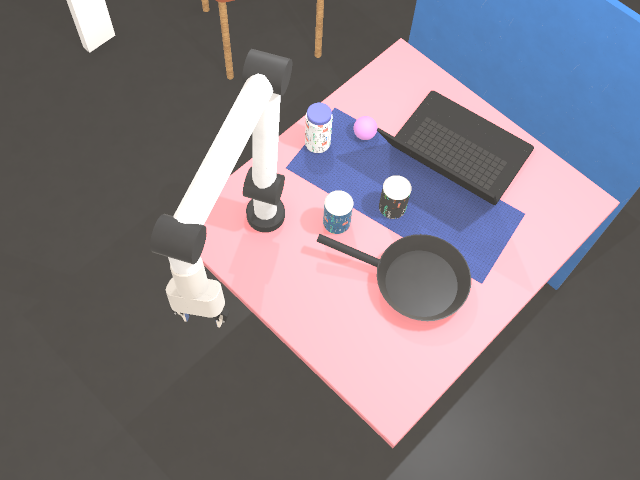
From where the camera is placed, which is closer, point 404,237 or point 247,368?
point 404,237

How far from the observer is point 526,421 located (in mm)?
2519

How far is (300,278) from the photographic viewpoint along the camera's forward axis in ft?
6.41

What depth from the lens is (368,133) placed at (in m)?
2.10

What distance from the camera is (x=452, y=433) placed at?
2.49 m

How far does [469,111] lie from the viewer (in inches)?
86.33

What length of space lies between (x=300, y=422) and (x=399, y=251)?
2.668ft

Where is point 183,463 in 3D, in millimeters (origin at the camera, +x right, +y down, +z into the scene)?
(-435, 712, 2421)

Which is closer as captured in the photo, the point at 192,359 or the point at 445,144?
the point at 445,144

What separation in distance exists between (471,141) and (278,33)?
1.38m

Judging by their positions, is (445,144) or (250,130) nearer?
(250,130)

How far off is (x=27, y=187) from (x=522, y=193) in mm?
1824

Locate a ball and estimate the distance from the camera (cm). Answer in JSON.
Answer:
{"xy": [365, 128], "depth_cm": 209.6}

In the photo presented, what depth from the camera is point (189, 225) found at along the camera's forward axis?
144.8 cm

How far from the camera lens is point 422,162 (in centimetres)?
210.0

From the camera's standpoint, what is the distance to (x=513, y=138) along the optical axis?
7.072 ft

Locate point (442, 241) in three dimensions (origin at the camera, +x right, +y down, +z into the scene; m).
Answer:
(0.317, 0.004, 1.966)

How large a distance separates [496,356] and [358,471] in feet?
2.04
